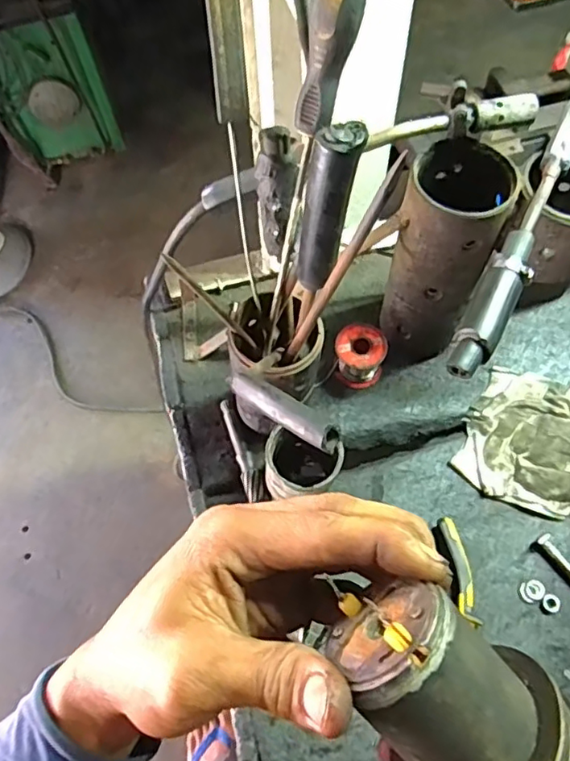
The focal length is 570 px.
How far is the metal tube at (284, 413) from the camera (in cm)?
34.1
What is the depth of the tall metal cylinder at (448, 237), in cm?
57.1
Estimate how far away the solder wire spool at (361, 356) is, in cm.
62.6
